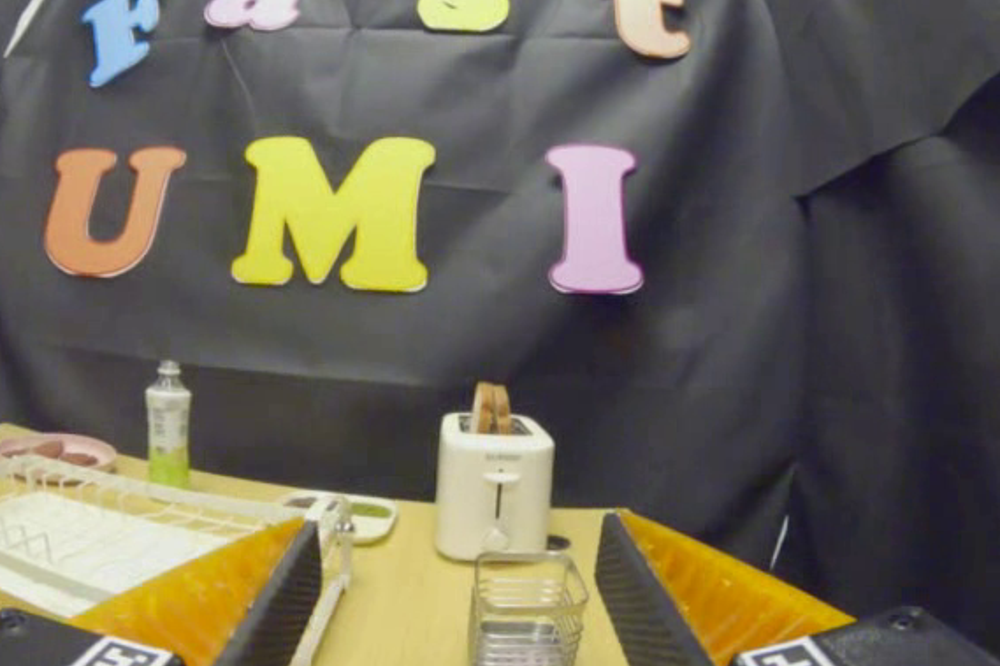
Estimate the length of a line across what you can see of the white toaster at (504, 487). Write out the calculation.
Actual size ≈ 12.4 cm
Edge pixels: (436, 485), (550, 489)
Size in pixels = √((550 - 436)² + (489 - 485)²) = 114 px
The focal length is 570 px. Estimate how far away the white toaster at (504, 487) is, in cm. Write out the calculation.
Depth = focal length · actual size / size in pixels = 570 · 12.4 / 114 = 62.0 cm
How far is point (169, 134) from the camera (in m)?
0.96
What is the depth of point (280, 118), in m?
0.97
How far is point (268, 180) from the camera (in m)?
0.96
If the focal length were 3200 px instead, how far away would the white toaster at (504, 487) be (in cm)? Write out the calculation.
Depth = focal length · actual size / size in pixels = 3200 · 12.4 / 114 = 348.1 cm
